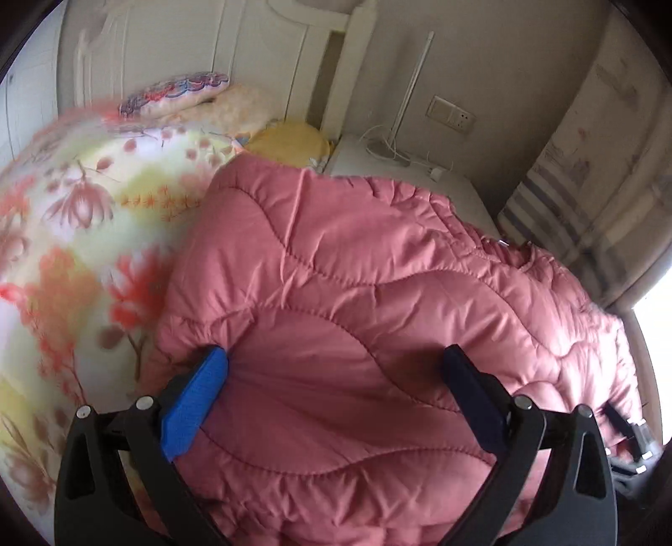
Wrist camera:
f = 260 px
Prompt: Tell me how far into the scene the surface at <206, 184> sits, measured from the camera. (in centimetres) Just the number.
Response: 21.0

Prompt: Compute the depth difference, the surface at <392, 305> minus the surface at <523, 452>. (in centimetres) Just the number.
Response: 6.9

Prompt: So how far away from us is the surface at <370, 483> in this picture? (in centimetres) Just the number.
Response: 7.6

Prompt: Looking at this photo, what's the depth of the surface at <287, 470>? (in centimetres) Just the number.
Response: 7.8

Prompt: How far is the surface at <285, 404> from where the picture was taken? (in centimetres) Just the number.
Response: 9.8

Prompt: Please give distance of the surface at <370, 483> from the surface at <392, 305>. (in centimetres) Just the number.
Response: 7.6

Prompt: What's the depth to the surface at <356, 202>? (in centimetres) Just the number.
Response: 13.7

